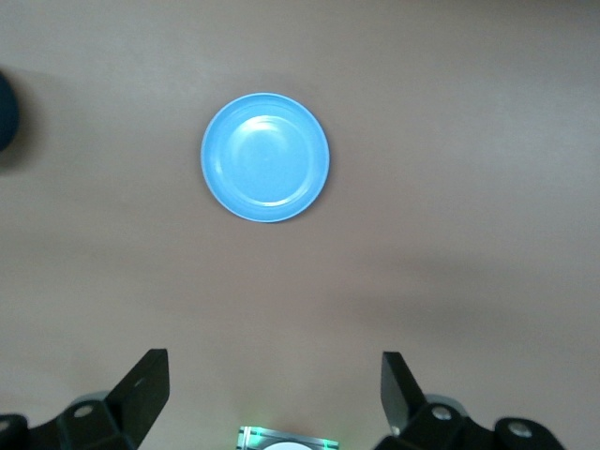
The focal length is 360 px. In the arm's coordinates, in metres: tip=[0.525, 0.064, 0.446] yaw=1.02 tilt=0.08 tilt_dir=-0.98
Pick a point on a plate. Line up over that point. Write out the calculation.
Plate: pixel (265, 149)
Going straight down, the gripper lands at: (302, 211)
Gap right in the image ≈ -0.056 m
Gap up in the image ≈ 0.099 m
Image right, in the arm's axes = (cos(yaw), sin(yaw)) = (cos(1.02), sin(1.02)) = (0.523, 0.852)
Image up, in the arm's axes = (-sin(yaw), cos(yaw)) = (-0.852, 0.523)
Move = gap right × image right + gap up × image up = -0.056 × (0.523, 0.852) + 0.099 × (-0.852, 0.523) = (-0.114, 0.004) m
New position = tip + move = (0.525, 0.064) + (-0.114, 0.004) = (0.411, 0.068) m
Length of the move = √((-0.114)² + 0.004²) = 0.114 m
Already lined up (within 0.02 m)? 0.114 ≥ 0.02, so no
